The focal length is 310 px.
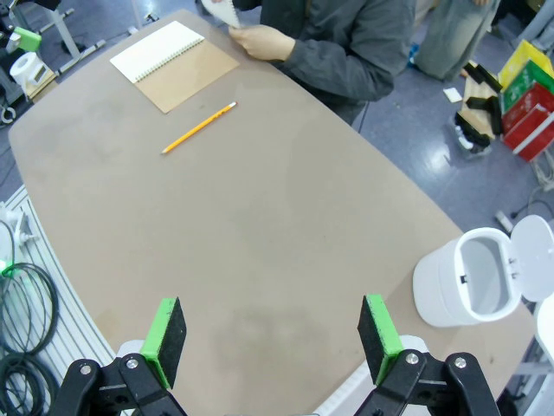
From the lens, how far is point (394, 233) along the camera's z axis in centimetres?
52.4

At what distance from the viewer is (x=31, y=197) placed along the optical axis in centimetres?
51.5

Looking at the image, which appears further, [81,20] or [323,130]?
[81,20]

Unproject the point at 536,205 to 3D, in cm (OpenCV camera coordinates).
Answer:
(173.8, -6.3, 160.5)

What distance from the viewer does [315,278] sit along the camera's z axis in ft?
1.610

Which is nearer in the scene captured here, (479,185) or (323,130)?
(323,130)

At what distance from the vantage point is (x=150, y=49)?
66.4cm

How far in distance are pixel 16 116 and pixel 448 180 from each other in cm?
294.6

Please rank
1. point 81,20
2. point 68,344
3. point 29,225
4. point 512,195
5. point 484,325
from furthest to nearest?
point 81,20
point 512,195
point 29,225
point 68,344
point 484,325

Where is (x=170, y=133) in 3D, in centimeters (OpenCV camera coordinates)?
(-20.8, -15.8, 57.7)

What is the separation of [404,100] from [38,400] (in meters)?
2.226

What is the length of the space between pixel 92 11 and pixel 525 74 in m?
3.674

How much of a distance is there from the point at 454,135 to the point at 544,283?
5.635 feet

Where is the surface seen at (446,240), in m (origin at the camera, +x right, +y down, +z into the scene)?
(0.311, 0.047, 0.524)

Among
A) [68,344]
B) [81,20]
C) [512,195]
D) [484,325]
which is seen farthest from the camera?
[81,20]

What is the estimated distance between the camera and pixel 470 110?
5.809ft

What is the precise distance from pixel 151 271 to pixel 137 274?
1.06 inches

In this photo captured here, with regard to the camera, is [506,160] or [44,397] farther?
[506,160]

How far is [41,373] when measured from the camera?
49.2 centimetres

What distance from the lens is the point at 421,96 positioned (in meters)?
1.833

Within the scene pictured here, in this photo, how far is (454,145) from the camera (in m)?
1.709

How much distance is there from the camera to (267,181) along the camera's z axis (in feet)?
1.798

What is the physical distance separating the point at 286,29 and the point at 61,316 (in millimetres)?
850
